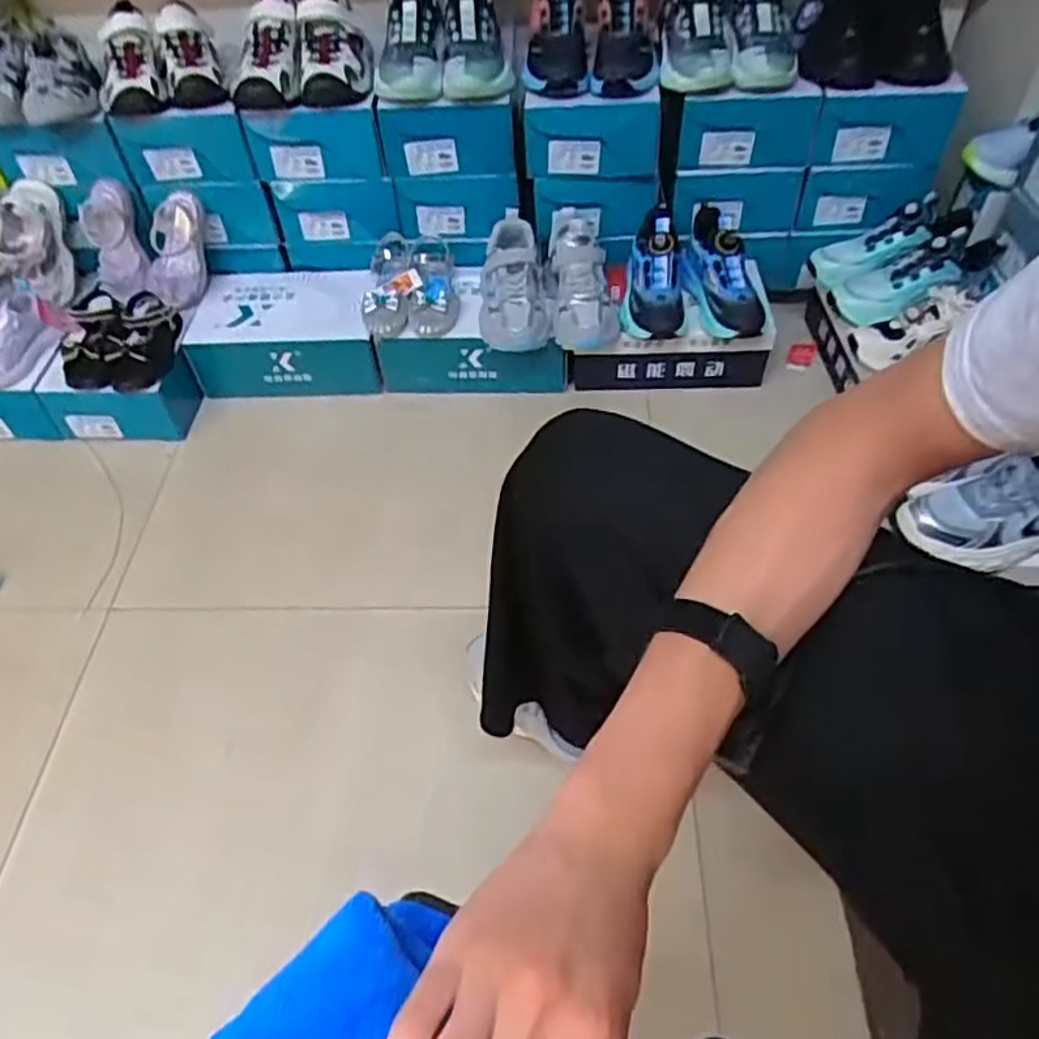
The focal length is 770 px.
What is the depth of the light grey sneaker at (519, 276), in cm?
123.3
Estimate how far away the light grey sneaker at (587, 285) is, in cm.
123.3
